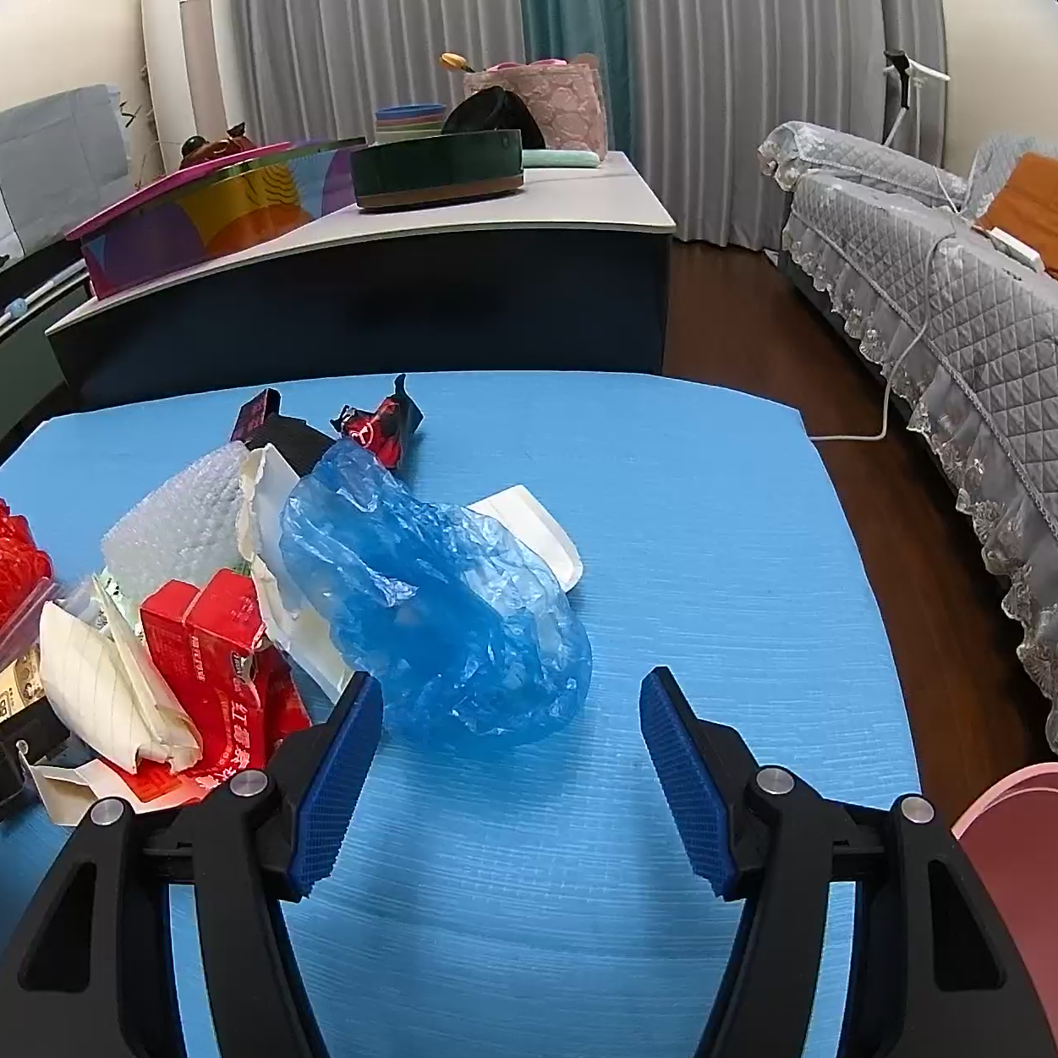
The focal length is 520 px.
[request] Need to know the nearer one: the crumpled blue plastic bag seen at x=443, y=609 or the low white-topped table seen at x=428, y=219.
[reply] The nearer to the camera, of the crumpled blue plastic bag seen at x=443, y=609 and the low white-topped table seen at x=428, y=219, is the crumpled blue plastic bag.
[request] How broad is the crumpled blue plastic bag seen at x=443, y=609?
[reply] The physical width of the crumpled blue plastic bag seen at x=443, y=609 comes out to 5.8 cm.
[request] Can you tell me whether the blue table seen at x=722, y=592 or the red carton seen at x=215, y=651 is closer to the camera?
[reply] Of the blue table seen at x=722, y=592 and the red carton seen at x=215, y=651, the shallower in depth is the red carton.
[request] How long does the crumpled blue plastic bag seen at x=443, y=609 measure from end to end?
[reply] The span of the crumpled blue plastic bag seen at x=443, y=609 along its longest direction is 10.0 cm.
